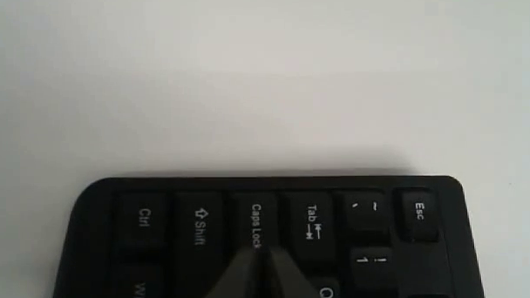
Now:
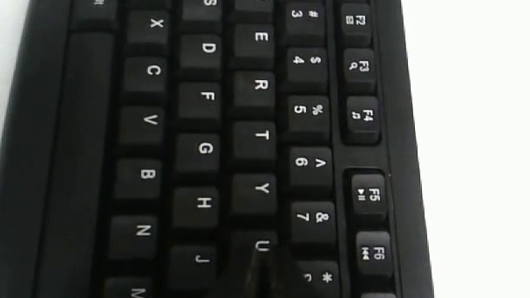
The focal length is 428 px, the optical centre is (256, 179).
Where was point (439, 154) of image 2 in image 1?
out of view
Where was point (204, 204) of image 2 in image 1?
out of view
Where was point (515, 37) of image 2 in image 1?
out of view
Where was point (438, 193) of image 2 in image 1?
out of view
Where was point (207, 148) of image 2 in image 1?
out of view
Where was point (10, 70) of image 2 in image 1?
out of view
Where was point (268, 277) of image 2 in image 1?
on the gripper
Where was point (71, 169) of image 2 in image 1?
out of view
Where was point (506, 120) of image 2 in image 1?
out of view
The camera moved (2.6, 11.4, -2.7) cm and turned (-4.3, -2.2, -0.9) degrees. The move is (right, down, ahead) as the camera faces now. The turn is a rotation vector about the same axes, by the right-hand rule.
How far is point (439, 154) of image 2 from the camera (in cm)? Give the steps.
Same point in image 1: out of view, so can't triangulate
Depth by eye ≈ 17.2 cm
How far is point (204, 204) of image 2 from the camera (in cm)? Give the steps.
Same point in image 1: out of view, so can't triangulate
Depth by eye ≈ 13.9 cm
